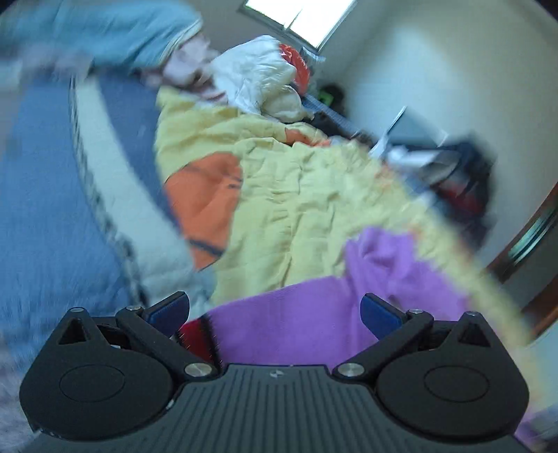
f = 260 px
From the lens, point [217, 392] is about 5.1 cm away.
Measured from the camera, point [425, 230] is 64.0 cm away.
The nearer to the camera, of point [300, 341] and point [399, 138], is point [300, 341].
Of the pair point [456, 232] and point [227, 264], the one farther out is point [456, 232].
